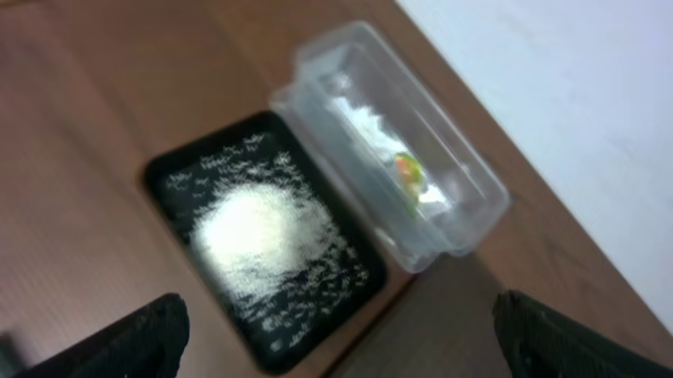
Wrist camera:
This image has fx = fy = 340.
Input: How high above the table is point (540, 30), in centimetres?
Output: Its height is 15.3cm.
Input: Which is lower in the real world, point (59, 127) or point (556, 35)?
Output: Point (59, 127) is lower.
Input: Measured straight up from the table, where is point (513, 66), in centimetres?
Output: It's 8.5cm up.
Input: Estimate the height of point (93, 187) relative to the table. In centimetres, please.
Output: Its height is 0.0cm.
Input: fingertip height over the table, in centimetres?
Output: The drop is 32.7cm.
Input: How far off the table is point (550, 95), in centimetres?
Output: It's 10.2cm up.
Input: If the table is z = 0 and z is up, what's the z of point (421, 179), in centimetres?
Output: Its height is 2.6cm.
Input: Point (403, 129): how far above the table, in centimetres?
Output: Its height is 3.2cm.
